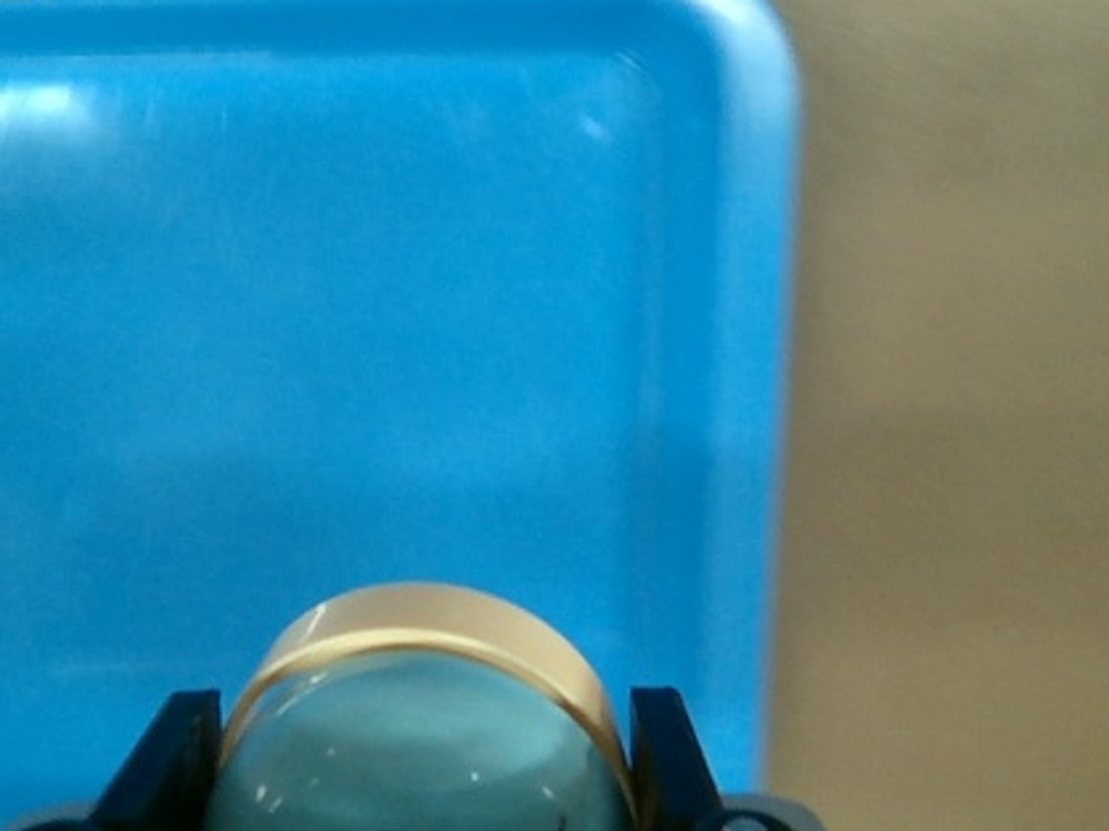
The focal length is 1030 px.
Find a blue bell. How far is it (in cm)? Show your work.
Pixel: (416, 737)
Edges: (215, 786), (631, 786)
Size in pixels = 631 - 215 = 416 px
True size ≈ 5.5 cm
Distance = focal length × true size / size in pixels = 1030 × 5.5 / 416 = 13.6 cm
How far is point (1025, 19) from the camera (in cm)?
22.9
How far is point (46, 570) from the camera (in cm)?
26.1
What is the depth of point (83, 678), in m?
0.269
